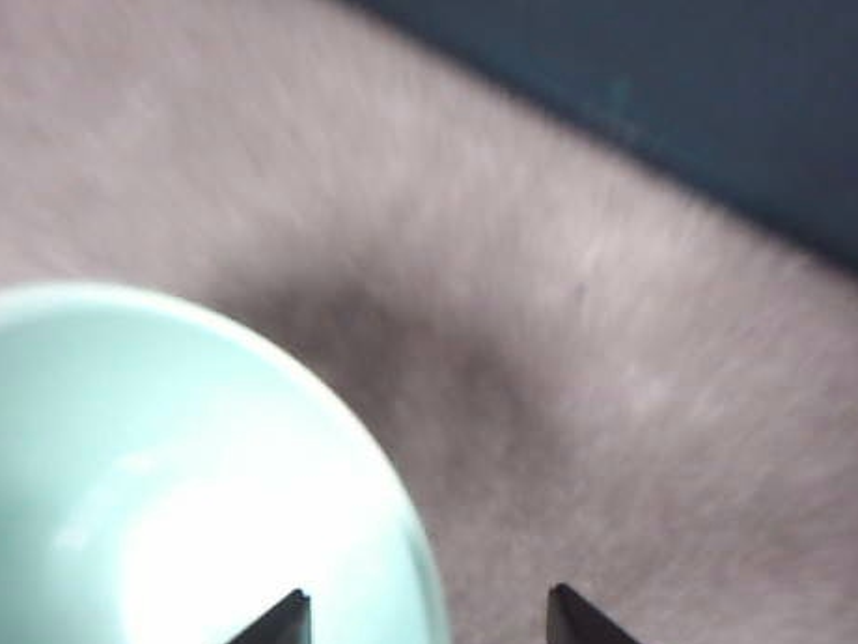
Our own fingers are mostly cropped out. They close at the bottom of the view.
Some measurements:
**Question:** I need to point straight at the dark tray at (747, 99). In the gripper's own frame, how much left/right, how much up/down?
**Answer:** 6.3 cm to the right; 7.0 cm up

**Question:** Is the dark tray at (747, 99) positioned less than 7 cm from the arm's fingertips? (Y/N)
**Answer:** N

